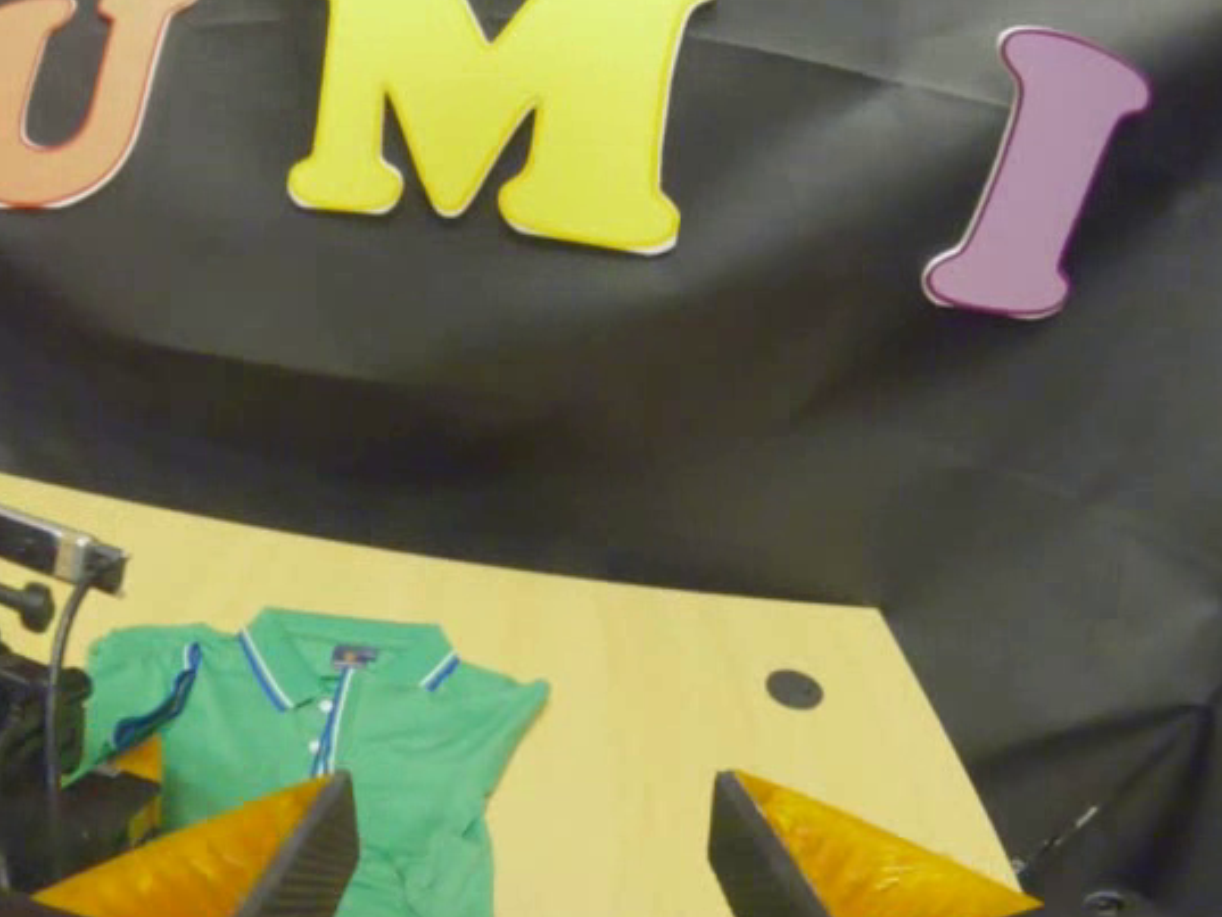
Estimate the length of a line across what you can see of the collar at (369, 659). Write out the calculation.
Real span ≈ 16.1 cm
Opposite edges: (249, 659), (456, 659)
Span in the image = 456 − 249 = 207 px
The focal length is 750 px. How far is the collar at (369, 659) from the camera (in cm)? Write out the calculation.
Distance from the camera = focal length × real span ÷ span in the image = 750 × 16.1 ÷ 207 = 58.3 cm
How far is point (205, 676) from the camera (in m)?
0.499
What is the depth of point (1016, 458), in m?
0.561
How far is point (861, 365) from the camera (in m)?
0.556
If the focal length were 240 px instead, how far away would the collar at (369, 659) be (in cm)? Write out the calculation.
Distance from the camera = focal length × real span ÷ span in the image = 240 × 16.1 ÷ 207 = 18.7 cm
